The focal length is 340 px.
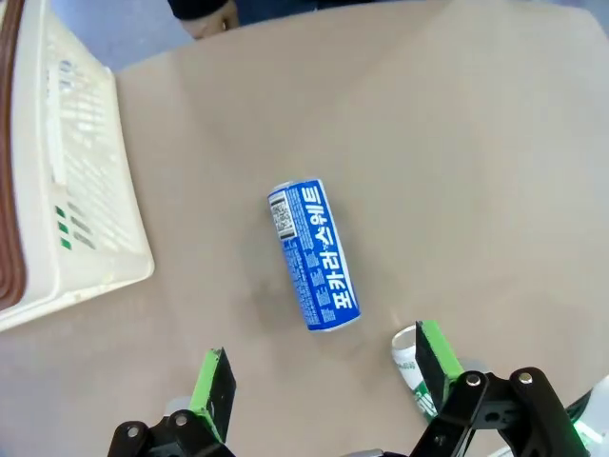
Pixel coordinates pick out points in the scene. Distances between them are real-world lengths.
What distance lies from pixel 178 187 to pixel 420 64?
31.6 cm

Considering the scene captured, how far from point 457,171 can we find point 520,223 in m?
0.108

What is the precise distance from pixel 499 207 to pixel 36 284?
44.8cm

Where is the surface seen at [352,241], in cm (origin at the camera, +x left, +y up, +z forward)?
(-4.3, 0.6, 35.4)

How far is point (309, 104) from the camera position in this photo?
13.84 inches

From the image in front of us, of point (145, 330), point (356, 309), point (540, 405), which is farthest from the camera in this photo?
point (145, 330)

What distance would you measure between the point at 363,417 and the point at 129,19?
1.388 metres

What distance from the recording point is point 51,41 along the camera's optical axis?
18.5 cm

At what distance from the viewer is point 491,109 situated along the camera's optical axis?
37.2 cm

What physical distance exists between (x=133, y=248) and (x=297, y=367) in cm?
20.6

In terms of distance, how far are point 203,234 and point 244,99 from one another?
15.2 centimetres

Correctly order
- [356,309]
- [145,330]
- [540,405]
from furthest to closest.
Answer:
[145,330] → [356,309] → [540,405]

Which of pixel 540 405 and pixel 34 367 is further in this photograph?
pixel 34 367

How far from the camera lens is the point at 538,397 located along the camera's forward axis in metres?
0.080

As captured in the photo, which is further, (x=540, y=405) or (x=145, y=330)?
(x=145, y=330)

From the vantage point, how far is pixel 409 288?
0.359m

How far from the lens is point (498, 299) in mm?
370

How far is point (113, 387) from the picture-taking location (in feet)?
1.084

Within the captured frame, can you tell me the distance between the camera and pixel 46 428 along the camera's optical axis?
318 mm

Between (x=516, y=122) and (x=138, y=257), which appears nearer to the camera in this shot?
(x=138, y=257)

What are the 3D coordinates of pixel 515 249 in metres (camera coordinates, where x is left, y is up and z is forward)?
(-0.251, -0.004, 0.372)

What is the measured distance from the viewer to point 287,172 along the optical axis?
1.135ft

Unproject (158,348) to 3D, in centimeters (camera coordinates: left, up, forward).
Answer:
(16.6, -11.1, 33.6)
